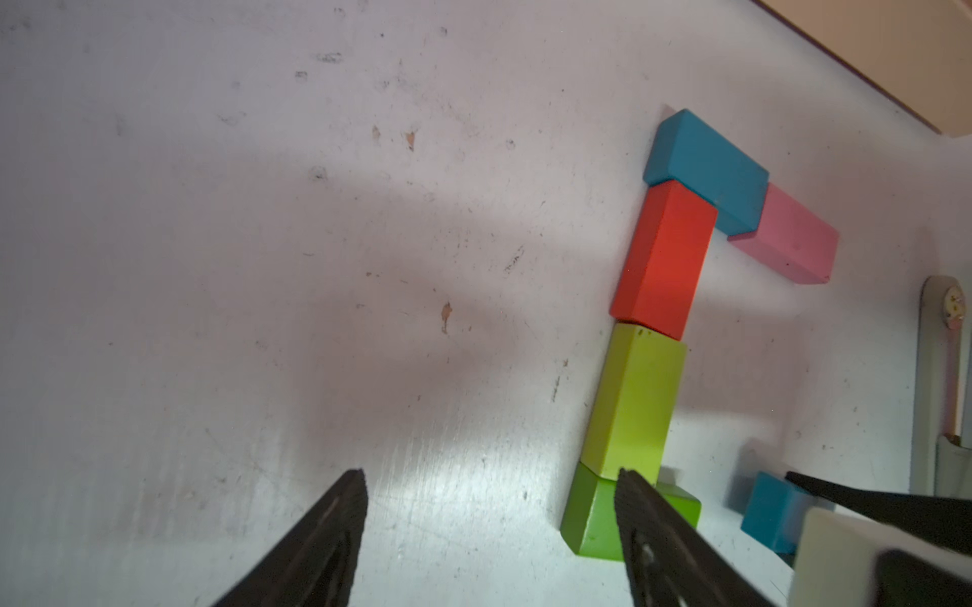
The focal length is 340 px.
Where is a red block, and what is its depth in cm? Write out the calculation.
Position in the image: (666, 260)
Edges: (645, 326), (686, 188)
Apparent size = √((686 - 645)² + (326 - 188)²) = 144 px
Real size ≈ 5.9 cm
Depth = focal length × real size / apparent size = 340 × 5.9 / 144 = 13.9 cm
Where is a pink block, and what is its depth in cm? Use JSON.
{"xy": [784, 242], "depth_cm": 16.7}
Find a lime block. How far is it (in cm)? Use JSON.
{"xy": [634, 401], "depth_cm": 13.9}
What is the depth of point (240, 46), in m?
0.11
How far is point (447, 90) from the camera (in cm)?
12.8
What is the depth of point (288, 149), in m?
0.11
